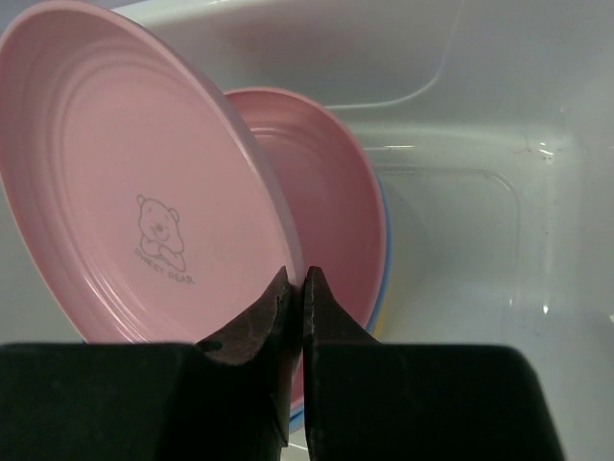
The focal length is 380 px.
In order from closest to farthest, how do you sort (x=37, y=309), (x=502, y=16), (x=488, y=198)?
1. (x=502, y=16)
2. (x=488, y=198)
3. (x=37, y=309)

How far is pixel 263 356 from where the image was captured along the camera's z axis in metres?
0.07

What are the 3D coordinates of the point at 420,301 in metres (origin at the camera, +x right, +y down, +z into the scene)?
(0.075, 0.051, 0.265)

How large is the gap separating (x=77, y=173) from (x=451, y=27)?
0.20 meters

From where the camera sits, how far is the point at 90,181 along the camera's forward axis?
188 millimetres

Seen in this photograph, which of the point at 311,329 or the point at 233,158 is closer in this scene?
the point at 311,329

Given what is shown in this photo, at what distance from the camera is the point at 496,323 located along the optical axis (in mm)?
245

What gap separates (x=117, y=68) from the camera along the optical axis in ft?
0.50

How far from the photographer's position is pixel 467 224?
26.2cm

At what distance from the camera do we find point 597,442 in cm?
21.6

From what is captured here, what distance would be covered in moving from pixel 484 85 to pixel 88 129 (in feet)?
0.70

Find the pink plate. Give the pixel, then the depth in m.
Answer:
(134, 192), 0.176 m

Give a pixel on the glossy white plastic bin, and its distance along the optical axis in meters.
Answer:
(499, 259), 0.250 meters

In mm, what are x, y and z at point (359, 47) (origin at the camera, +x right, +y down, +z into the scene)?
(24, -99, 205)

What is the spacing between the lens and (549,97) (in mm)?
214

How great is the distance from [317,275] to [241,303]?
0.175 ft

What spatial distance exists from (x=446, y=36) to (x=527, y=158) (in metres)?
0.11

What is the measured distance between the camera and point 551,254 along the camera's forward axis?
23.8 cm

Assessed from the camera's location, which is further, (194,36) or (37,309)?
(37,309)
